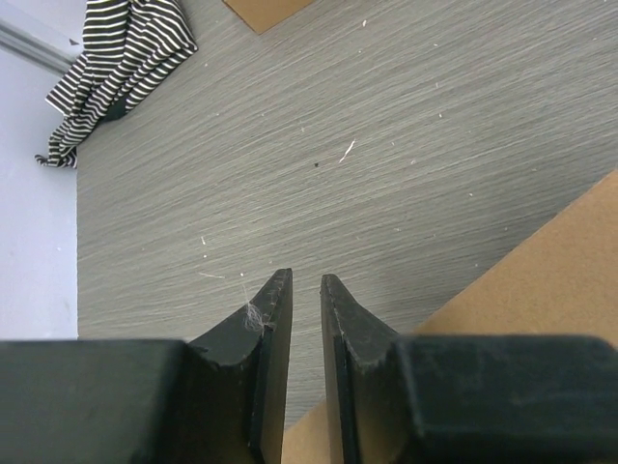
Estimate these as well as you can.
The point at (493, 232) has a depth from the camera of 10.8 inches.
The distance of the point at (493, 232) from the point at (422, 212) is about 2.1 inches.
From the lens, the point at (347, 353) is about 2.9 inches away.
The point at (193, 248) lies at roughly 16.5 inches from the camera.
